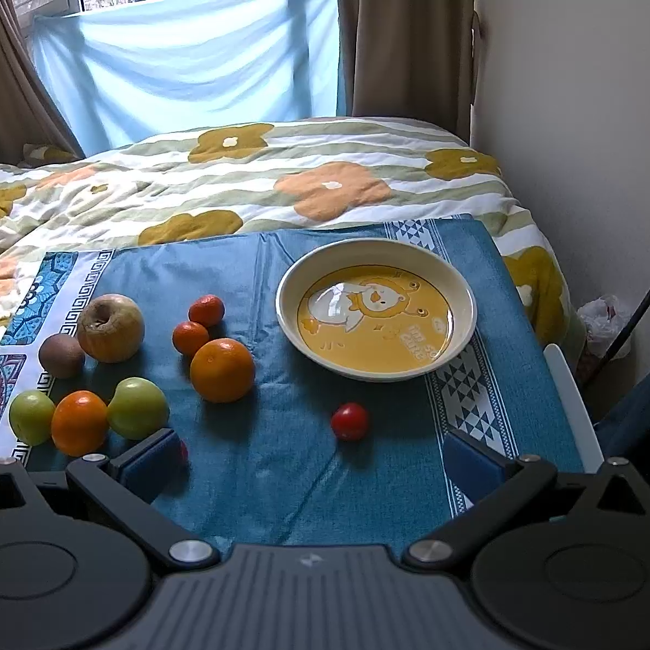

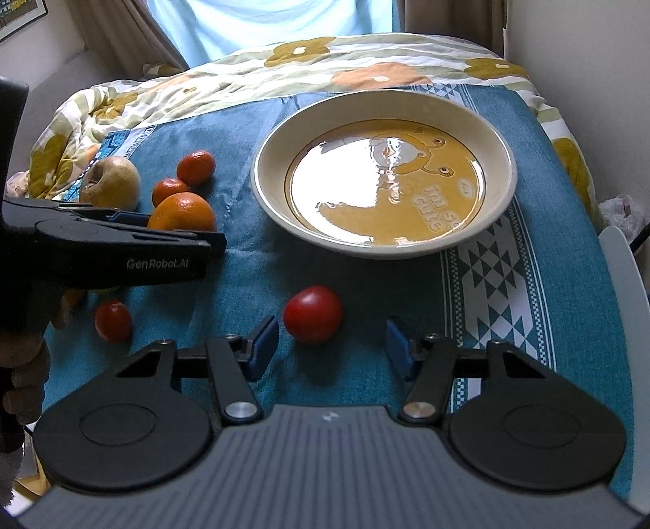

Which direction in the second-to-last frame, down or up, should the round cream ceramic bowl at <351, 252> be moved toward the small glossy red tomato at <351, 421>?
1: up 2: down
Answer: 2
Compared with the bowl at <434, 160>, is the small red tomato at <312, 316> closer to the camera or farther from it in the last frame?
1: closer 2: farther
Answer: 1
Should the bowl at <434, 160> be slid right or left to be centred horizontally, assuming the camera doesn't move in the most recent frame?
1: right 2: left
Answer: 2
